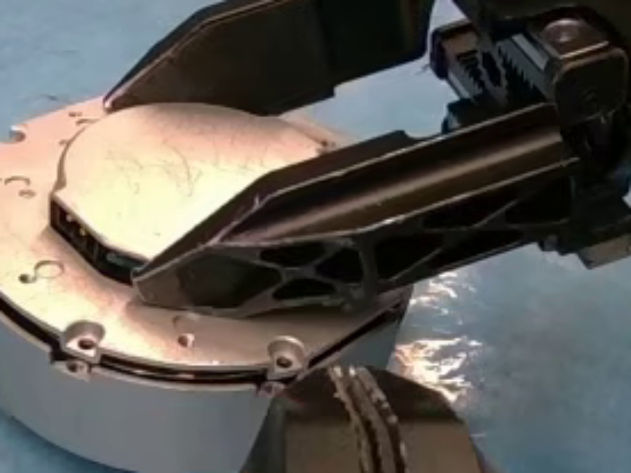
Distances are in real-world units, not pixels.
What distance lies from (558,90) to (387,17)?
65mm

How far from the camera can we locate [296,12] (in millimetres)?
194

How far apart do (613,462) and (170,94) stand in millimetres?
124

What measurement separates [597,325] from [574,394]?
0.030m

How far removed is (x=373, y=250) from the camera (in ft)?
0.471

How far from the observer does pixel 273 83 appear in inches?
7.91

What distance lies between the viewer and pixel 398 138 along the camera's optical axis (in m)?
0.148

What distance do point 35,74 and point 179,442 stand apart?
0.194 m

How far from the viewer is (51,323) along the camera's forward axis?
151 mm

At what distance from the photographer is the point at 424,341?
218 millimetres

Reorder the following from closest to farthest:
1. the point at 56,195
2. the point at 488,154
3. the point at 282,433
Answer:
the point at 282,433
the point at 488,154
the point at 56,195

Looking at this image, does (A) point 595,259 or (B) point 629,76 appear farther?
(A) point 595,259

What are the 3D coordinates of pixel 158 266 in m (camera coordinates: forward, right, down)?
(0.150, -0.026, 0.005)

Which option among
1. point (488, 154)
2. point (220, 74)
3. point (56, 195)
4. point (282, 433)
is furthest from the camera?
point (220, 74)

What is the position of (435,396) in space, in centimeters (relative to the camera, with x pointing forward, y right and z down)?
(8.9, 1.2, 1.6)

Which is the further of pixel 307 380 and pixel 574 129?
pixel 574 129

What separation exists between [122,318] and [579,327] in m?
0.126

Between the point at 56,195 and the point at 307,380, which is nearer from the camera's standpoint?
the point at 307,380

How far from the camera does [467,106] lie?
19.3cm

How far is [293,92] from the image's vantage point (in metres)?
0.203

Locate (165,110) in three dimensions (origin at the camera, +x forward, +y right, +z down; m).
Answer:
(0.193, -0.032, -0.026)

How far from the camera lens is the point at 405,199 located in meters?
0.141

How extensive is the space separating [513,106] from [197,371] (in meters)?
0.074
